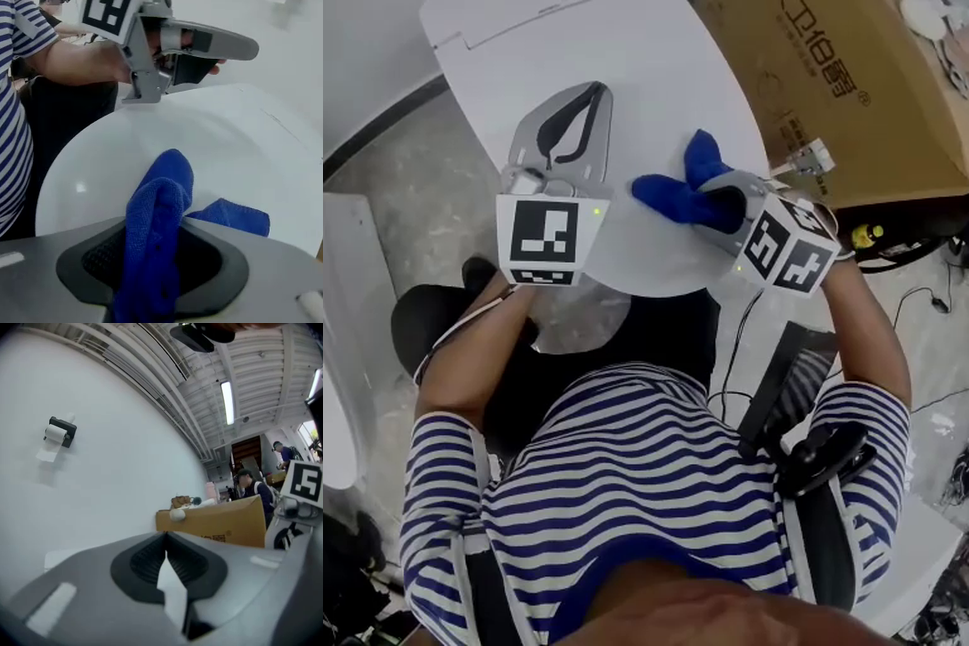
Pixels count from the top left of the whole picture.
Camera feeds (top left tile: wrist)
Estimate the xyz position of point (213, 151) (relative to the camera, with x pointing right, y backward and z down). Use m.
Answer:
(0.079, -0.198, -0.014)

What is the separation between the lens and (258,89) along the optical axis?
1.310 ft

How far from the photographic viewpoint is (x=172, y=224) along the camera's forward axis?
0.294ft

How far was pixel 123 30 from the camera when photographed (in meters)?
0.084

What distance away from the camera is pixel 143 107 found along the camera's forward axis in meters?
0.232

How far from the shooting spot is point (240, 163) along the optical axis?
0.192 metres

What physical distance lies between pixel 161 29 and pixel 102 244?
181 mm

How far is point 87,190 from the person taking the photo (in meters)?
0.141

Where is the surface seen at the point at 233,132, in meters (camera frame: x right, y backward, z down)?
(0.135, -0.232, -0.053)

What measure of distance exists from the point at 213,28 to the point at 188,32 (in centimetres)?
2.4

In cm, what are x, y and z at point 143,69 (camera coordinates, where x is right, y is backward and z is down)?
(-1.9, -12.9, -10.2)

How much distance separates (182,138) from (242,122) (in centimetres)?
15.6

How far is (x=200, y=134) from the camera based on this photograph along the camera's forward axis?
216mm

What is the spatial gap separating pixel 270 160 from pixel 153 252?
23.8 centimetres

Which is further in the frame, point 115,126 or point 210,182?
point 115,126

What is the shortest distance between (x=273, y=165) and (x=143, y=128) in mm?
230

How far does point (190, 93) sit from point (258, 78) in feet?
1.686

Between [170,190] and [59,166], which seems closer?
[170,190]

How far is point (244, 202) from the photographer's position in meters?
0.158

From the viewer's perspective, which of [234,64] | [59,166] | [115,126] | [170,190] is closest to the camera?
[170,190]

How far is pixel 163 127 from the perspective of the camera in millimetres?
211

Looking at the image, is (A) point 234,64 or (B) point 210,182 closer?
(B) point 210,182

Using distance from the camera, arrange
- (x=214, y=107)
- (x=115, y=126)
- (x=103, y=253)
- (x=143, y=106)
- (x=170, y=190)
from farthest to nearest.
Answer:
(x=214, y=107) > (x=143, y=106) > (x=115, y=126) > (x=170, y=190) > (x=103, y=253)
